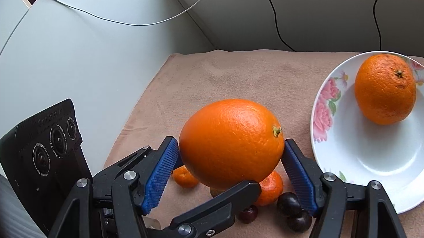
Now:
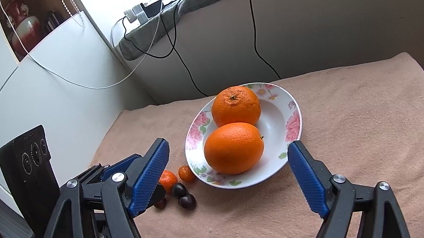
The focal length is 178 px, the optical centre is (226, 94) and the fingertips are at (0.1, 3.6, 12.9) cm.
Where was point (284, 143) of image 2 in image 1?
out of view
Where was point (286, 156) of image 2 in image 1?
out of view
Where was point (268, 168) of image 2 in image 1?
[419, 186]
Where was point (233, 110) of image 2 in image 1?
[401, 94]
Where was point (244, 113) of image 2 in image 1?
[408, 102]
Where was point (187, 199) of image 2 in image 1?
[304, 220]
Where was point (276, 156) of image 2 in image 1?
out of view
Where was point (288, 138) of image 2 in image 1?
out of view
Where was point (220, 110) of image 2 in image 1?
[382, 89]
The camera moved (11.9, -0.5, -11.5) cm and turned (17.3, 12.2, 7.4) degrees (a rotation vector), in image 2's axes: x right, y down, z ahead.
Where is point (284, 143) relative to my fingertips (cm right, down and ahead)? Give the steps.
In image 1: out of view, so can't triangulate
Estimated depth: about 20.8 cm
Right of the camera: about 7.2 cm
Down from the camera: about 6.0 cm
Offset = (right, down, depth) - fingertips = (7.2, 6.0, 20.8) - (0.1, 3.6, 12.9) = (7.1, 2.4, 7.9) cm
Between the fingers? no
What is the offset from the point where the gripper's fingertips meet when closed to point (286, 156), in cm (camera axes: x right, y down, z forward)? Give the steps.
In image 1: out of view, so can't triangulate
Estimated depth: about 18.4 cm
Right of the camera: about 6.7 cm
Down from the camera: about 7.0 cm
Offset = (right, down, depth) - fingertips = (6.7, 7.0, 18.4) - (0.1, 3.6, 12.9) = (6.6, 3.4, 5.5) cm
Between the fingers? no
